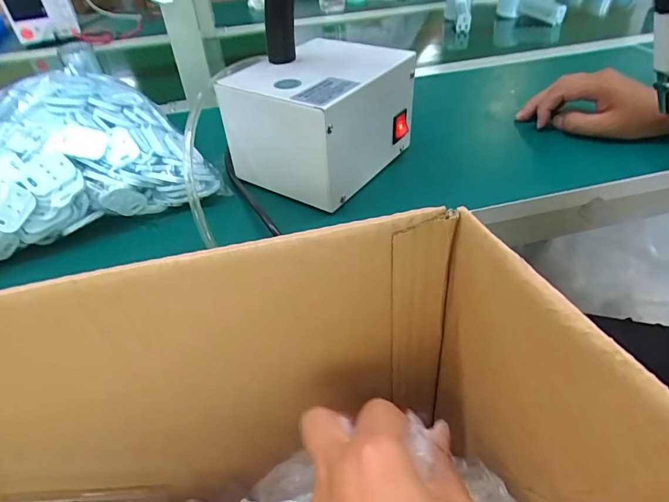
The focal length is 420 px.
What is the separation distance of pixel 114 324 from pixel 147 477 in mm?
155

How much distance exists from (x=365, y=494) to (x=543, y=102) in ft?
1.56

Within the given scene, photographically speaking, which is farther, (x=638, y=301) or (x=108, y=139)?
(x=638, y=301)

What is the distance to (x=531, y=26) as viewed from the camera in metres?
0.92

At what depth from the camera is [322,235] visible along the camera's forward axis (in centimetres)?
19.8

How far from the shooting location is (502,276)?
0.18m

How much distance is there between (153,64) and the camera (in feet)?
3.07

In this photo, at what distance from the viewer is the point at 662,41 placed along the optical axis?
0.24 m

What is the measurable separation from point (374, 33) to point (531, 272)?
123.4 cm

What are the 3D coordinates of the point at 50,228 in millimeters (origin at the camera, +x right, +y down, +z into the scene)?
(-246, -20, 363)

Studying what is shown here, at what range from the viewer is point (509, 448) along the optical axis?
0.722 feet

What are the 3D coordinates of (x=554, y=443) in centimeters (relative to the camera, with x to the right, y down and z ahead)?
(9.5, 8.3, 18.1)

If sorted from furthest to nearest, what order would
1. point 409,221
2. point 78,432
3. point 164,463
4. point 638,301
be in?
point 638,301 → point 164,463 → point 78,432 → point 409,221

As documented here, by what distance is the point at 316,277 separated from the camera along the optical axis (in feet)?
0.69

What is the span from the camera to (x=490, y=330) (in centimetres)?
20.1

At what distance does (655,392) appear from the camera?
12.6cm

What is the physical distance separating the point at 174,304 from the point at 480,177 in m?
0.42

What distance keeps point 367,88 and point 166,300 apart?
0.26 metres

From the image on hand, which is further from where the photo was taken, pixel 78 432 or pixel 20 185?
pixel 20 185

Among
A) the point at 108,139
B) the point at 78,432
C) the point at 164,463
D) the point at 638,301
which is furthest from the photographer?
the point at 638,301

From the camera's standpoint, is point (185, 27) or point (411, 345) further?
point (185, 27)

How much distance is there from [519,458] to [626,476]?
0.250 ft

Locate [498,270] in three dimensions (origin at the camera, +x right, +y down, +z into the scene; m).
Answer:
(0.072, 0.008, 0.184)
